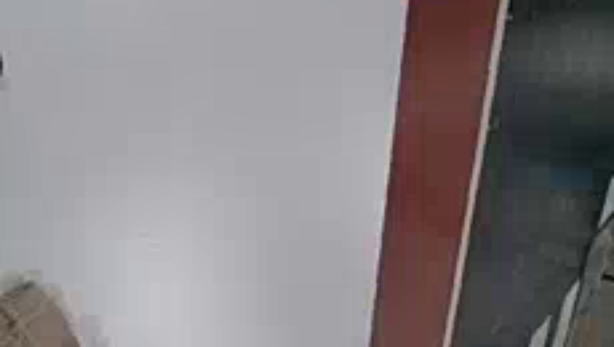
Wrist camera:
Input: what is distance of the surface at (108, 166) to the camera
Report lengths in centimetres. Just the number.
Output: 24.1
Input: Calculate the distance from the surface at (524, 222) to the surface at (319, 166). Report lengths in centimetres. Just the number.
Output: 401.3
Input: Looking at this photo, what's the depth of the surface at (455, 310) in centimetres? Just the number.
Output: 332.1
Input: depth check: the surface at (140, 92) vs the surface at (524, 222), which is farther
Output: surface at (524, 222)
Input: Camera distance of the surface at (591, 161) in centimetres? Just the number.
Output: 531.9
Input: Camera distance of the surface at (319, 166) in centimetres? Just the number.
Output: 35.0
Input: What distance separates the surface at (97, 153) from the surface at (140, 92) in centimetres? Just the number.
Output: 3.2
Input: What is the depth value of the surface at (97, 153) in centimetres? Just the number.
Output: 23.7
